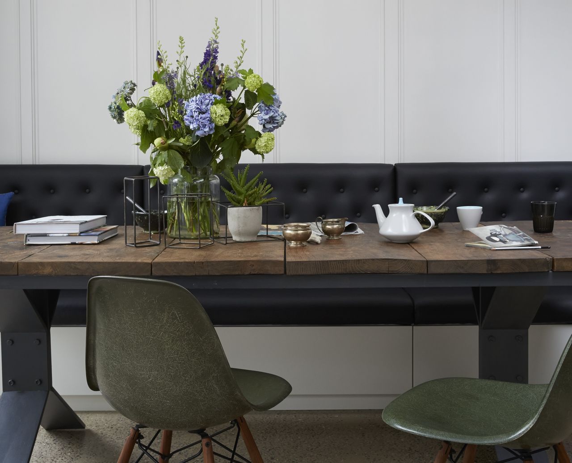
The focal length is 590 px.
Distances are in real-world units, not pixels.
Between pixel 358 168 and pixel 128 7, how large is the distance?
1.61 meters

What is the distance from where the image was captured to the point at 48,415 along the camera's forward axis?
2.18 m

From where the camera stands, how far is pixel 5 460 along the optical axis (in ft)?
5.65

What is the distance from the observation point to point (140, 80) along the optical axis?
3365 mm

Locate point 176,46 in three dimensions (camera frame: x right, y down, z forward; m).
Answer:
(-0.63, -1.06, 3.37)

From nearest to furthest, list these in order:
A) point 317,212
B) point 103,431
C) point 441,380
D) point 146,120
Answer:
point 441,380, point 146,120, point 103,431, point 317,212

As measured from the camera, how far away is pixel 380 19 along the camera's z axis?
3.36 metres

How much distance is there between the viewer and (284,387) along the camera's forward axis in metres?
1.44

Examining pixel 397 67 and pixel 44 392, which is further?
pixel 397 67

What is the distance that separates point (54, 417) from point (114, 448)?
11.4 inches

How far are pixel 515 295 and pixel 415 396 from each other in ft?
1.89

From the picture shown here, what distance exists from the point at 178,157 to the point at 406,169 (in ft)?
5.61

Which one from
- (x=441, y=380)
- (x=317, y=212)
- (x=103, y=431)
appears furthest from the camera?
(x=317, y=212)

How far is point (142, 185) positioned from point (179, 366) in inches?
82.0

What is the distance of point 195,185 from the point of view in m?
1.79

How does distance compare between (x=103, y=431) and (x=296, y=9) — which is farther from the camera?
(x=296, y=9)

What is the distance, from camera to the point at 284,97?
11.1 ft

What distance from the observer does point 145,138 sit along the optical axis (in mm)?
1756

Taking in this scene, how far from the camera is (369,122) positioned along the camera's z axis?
3400mm

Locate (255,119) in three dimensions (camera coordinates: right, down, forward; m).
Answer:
(-0.18, -0.65, 3.42)

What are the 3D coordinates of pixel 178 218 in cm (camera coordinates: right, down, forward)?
(-33, -4, 178)

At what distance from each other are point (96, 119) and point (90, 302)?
2432 mm
